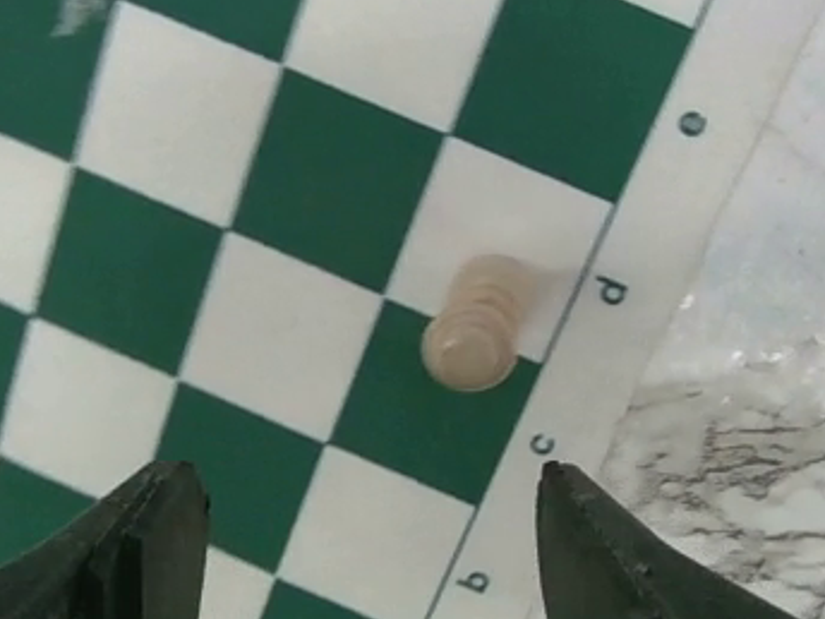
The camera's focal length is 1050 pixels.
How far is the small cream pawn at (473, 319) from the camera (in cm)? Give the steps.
True size ~ 1.5 cm
Opposite edges: (444, 304), (517, 341)
Size in the image = sqrt((517 - 444)**2 + (341 - 304)**2) = 82 px
Distance = focal length * true size / size in the image = 1050 * 1.5 / 82 = 19.2 cm
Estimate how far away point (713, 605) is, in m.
0.092
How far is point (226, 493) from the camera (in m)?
0.244
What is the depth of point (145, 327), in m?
0.235
